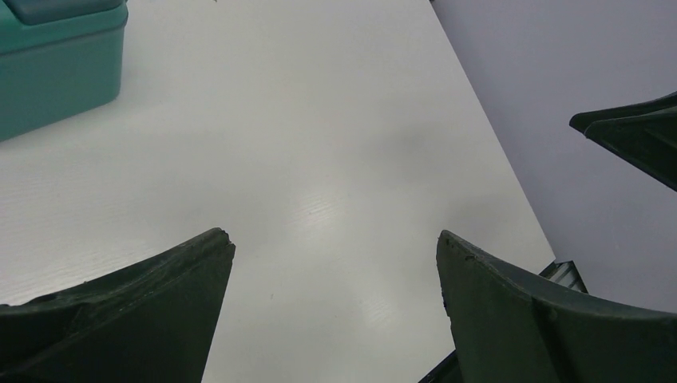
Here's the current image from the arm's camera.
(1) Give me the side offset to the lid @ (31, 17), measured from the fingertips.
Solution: Left by 21.2 centimetres
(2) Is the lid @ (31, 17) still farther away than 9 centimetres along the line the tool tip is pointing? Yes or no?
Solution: Yes
